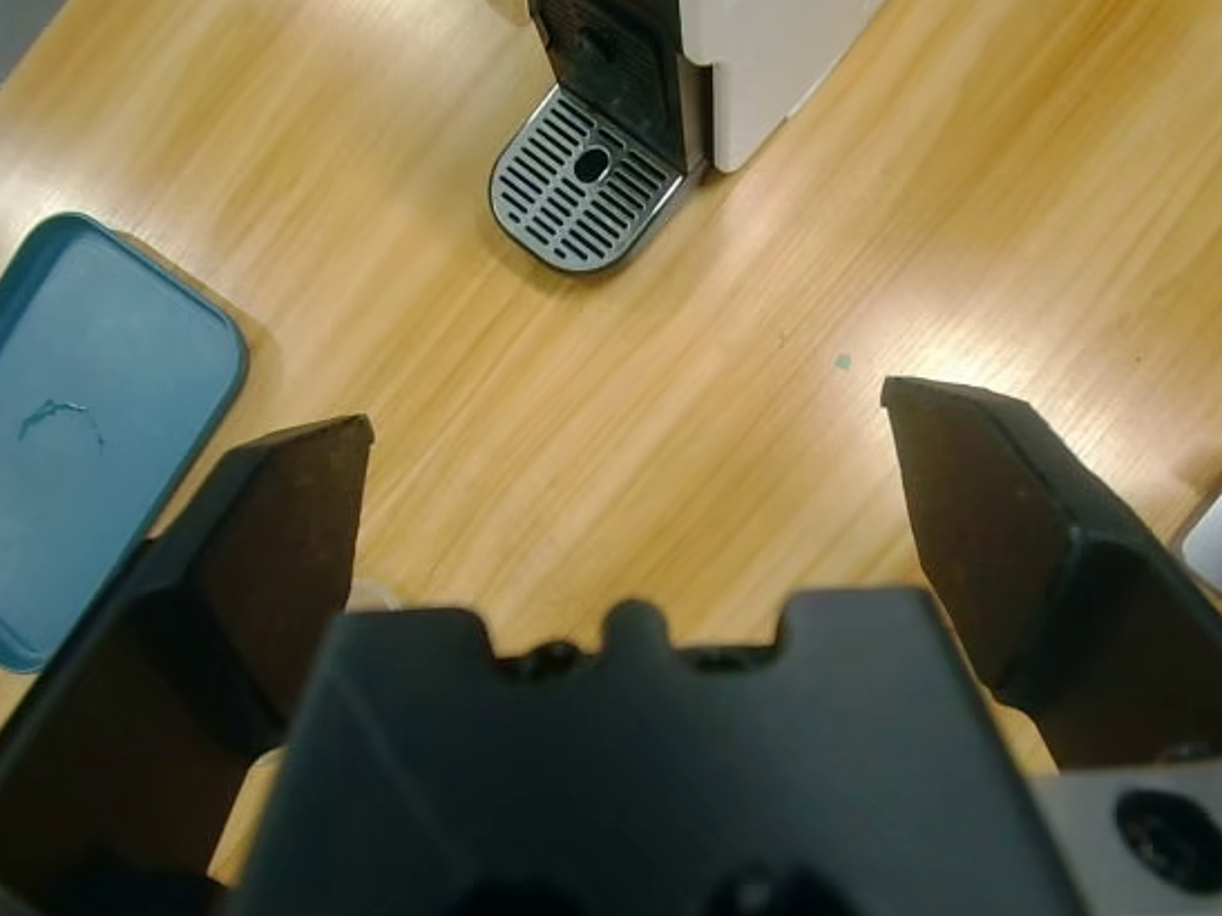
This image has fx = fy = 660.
Looking at the picture, is the coffee machine at [693, 7] down or up from the blue tray at [92, 376]? Just say which.

up

The blue tray at [92, 376] stays where it is. Does the coffee machine at [693, 7] need to be moved left or right to reach it?

left

The coffee machine at [693, 7] is fixed in place. Closer to the camera or farther from it: which way does the blue tray at [92, 376] have to go to reach it?

closer

how far and which way, in camera directions (left/right, up/down, forward/back), is the coffee machine at [693, 7] from the grate at [579, 191]? Answer in mm. Roughly is fine.

right 45 millimetres, up 9 millimetres, back 121 millimetres

With the gripper camera view in mind, would the grate at [579, 191] be wider than 200 millimetres?

no

